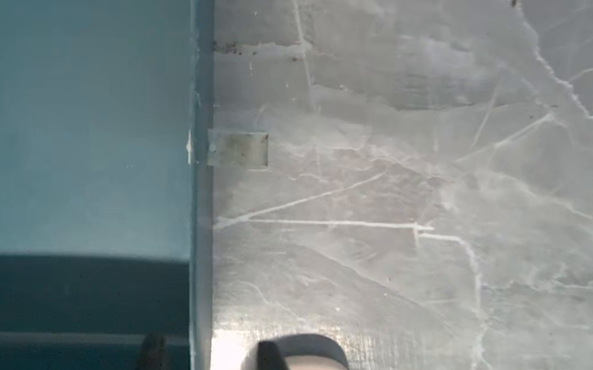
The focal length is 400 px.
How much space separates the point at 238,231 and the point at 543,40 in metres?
0.163

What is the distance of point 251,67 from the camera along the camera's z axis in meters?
0.178

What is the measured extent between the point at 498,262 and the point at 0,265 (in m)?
0.235

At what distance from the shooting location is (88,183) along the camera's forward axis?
0.174m

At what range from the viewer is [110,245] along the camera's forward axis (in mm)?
180

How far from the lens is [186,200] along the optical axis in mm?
183

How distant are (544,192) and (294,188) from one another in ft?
0.383

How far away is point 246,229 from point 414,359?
0.100 metres

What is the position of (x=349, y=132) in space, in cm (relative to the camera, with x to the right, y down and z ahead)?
(2.3, -2.4, 19.0)

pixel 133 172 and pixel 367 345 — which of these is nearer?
pixel 133 172

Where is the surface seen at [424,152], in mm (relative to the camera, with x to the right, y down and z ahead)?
(57, -15, 198)

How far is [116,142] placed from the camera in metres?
0.173

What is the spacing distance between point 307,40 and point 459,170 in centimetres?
9.1

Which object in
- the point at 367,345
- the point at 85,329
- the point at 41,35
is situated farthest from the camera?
the point at 367,345

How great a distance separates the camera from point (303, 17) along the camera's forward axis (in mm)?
179

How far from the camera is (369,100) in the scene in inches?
7.47

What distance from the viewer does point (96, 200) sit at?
0.576ft

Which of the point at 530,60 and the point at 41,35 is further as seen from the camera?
the point at 530,60

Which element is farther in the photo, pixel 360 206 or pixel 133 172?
pixel 360 206

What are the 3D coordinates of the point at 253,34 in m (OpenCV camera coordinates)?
(-0.020, -0.064, 0.176)

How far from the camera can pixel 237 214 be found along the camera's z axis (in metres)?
0.188

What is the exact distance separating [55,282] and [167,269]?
53 millimetres

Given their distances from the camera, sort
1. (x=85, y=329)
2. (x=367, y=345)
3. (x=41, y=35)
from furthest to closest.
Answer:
(x=367, y=345), (x=85, y=329), (x=41, y=35)
